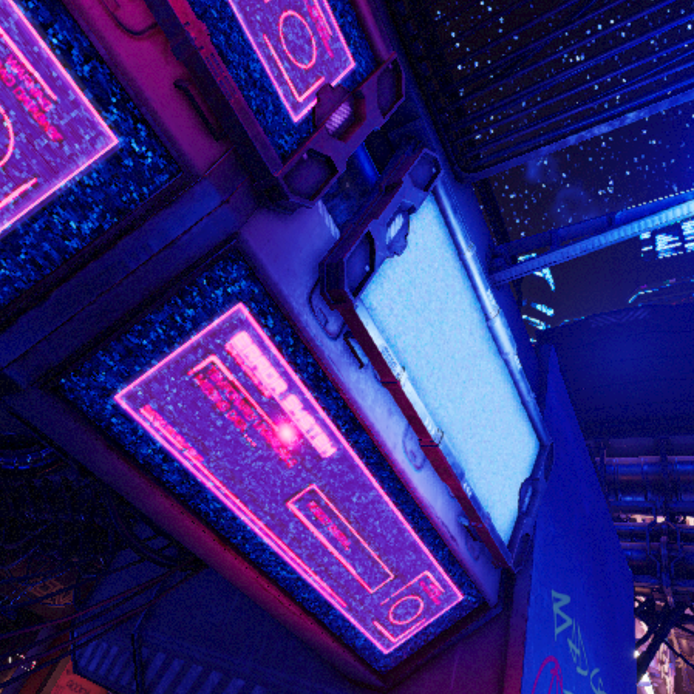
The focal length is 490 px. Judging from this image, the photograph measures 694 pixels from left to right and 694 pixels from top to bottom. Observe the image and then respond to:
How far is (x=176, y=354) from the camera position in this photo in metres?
2.98

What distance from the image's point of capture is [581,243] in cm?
565

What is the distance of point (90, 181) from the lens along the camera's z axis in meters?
2.50

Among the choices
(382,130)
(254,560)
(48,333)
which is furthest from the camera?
(382,130)

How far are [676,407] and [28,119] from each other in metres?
16.9

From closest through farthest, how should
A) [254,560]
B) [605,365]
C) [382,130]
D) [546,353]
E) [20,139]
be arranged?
1. [20,139]
2. [254,560]
3. [382,130]
4. [546,353]
5. [605,365]

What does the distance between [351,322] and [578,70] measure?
3310mm

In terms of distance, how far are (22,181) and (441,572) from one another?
15.0 ft

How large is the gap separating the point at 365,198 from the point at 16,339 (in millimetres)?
2989

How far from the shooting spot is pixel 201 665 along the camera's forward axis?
645 centimetres

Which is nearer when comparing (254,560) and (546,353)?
(254,560)

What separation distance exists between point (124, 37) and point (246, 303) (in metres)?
1.43

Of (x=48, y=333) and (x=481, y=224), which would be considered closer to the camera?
(x=48, y=333)

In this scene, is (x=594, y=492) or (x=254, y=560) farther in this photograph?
(x=594, y=492)

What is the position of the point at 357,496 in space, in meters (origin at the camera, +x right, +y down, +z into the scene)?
(0.08, 1.24, 3.97)

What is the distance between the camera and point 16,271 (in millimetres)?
2489

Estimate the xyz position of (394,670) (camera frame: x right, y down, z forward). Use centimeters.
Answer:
(50, 343, 503)

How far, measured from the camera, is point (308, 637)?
4548 mm

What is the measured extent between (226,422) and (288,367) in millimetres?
569

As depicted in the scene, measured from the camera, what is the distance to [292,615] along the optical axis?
4.18 metres

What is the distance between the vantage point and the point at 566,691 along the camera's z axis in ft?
19.0

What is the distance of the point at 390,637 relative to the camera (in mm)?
4837

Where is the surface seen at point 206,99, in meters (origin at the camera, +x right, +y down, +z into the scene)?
(-0.71, -1.21, 2.50)
